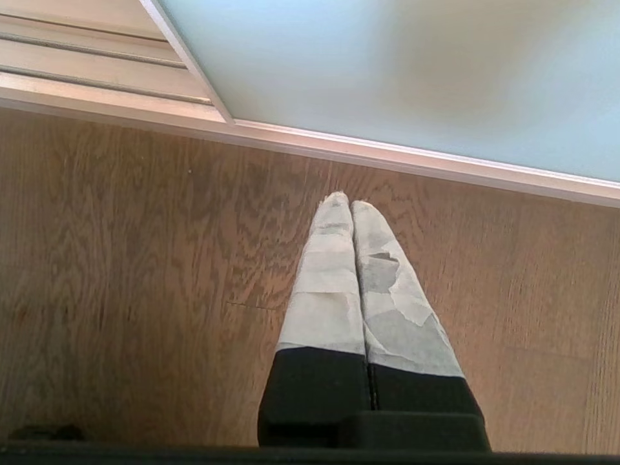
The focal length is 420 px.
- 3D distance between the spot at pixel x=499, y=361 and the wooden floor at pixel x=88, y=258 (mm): 624
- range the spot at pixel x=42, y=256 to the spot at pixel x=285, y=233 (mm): 358
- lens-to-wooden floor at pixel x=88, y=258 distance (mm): 607
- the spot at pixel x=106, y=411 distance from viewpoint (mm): 601
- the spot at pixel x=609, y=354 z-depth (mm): 618
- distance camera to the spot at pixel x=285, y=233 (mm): 611
